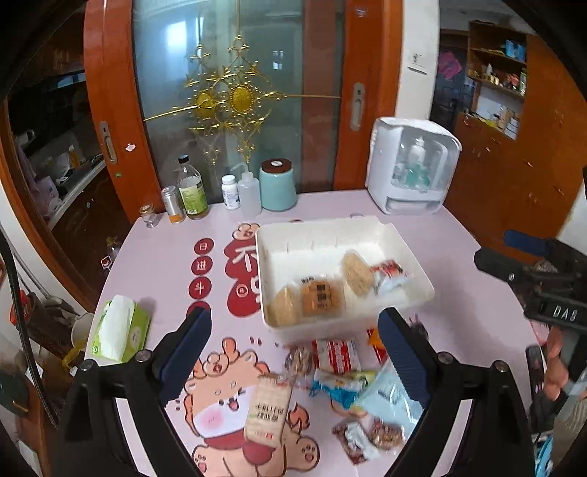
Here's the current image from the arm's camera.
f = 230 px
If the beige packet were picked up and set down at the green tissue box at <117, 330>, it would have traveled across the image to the left.
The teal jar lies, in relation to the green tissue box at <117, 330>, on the right side of it in the image.
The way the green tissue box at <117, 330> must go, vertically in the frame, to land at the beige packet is down.
